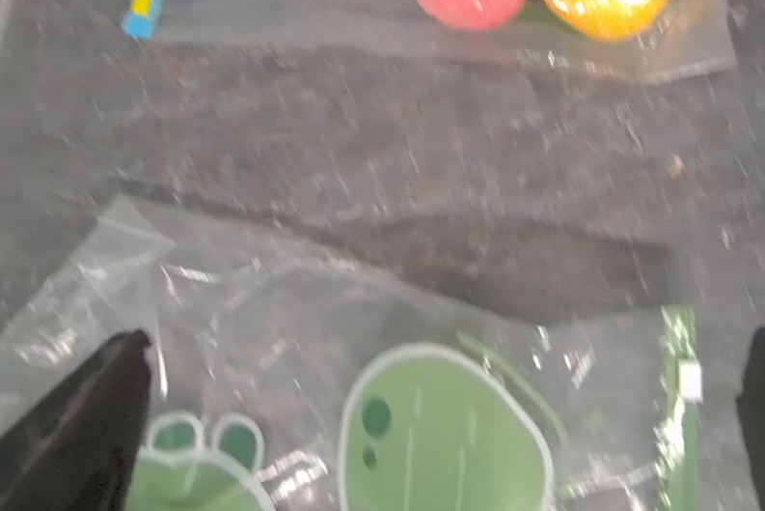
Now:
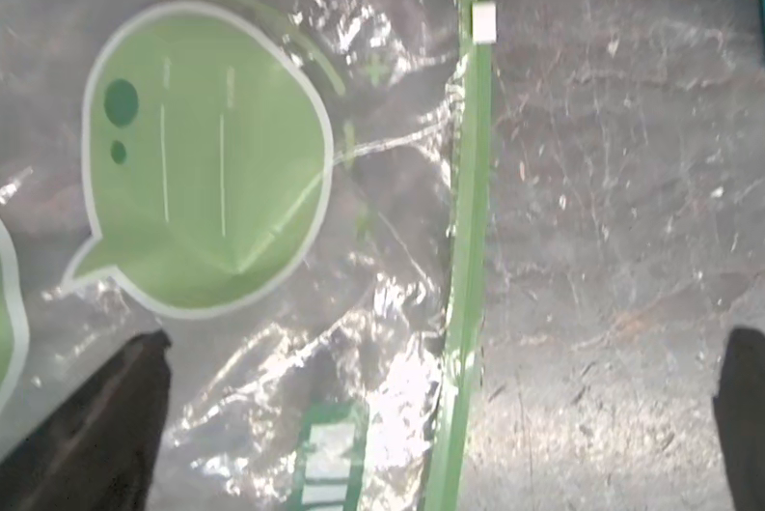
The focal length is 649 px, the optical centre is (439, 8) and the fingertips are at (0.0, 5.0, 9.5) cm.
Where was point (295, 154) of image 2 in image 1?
[523, 494]
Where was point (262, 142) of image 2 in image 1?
[496, 478]
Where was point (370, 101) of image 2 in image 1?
[587, 445]
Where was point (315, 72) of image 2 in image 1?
[543, 422]
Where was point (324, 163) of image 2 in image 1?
[546, 501]
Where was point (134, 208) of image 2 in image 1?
out of view
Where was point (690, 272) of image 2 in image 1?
out of view
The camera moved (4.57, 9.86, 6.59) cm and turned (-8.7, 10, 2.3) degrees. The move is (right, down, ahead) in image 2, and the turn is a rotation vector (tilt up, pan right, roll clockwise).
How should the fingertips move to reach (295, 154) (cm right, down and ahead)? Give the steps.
Match in image 1: (523, 494)
Lens distortion: small, but non-square pixels can throw off triangulation
Depth by eye ≈ 25.5 cm
Right of the camera ≈ -5.7 cm
Down from the camera ≈ 5.4 cm
Offset = (right, down, depth) - fingertips = (-5.7, 5.4, 25.5) - (0.0, 5.0, 9.5) = (-5.7, 0.4, 16.0) cm
Between the fingers? no
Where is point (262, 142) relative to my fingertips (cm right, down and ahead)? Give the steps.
Match in image 1: (496, 478)
Lens distortion: small, but non-square pixels can throw off triangulation
Depth by eye ≈ 25.6 cm
Right of the camera ≈ -7.0 cm
Down from the camera ≈ 5.0 cm
Offset = (right, down, depth) - fingertips = (-7.0, 5.0, 25.6) - (0.0, 5.0, 9.5) = (-7.0, 0.0, 16.1) cm
Between the fingers? no
